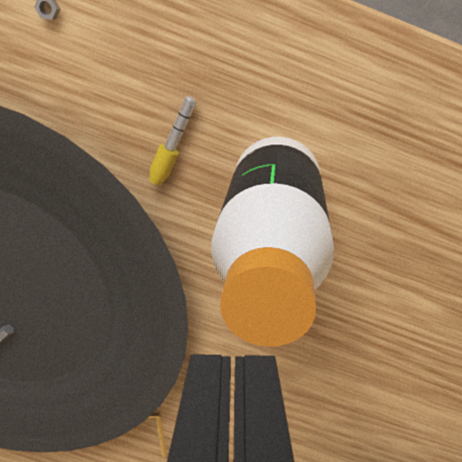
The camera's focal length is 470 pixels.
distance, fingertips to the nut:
20.7 cm
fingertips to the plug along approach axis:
15.8 cm
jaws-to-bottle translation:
1.3 cm right, 0.5 cm up and 5.5 cm forward
